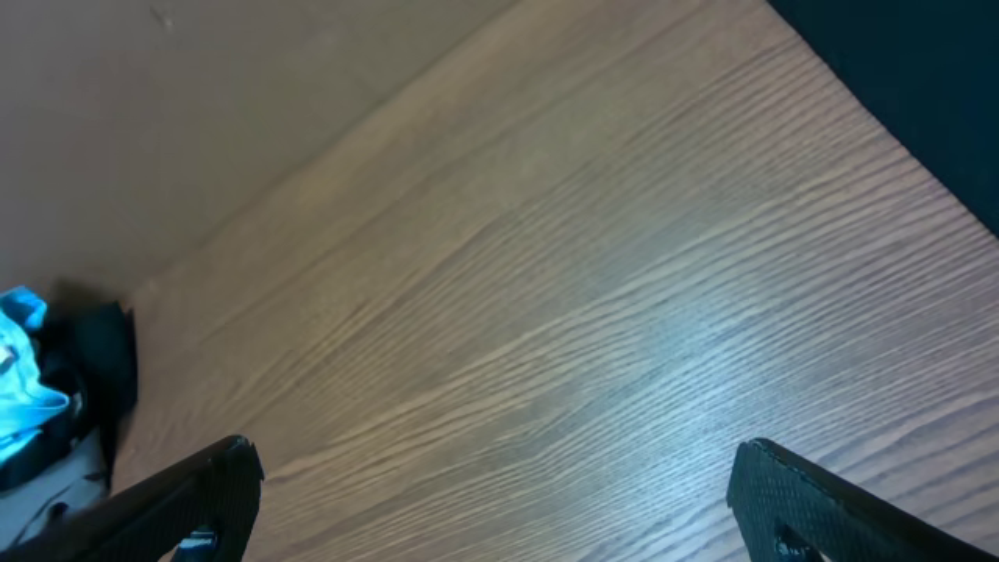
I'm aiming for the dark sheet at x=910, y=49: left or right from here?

Right

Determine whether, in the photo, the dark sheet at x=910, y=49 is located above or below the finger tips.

Above

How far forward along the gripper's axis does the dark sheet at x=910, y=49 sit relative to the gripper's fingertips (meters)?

~0.315 meters

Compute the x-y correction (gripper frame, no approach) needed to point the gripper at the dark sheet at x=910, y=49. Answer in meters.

Right 0.288 meters and up 0.072 meters

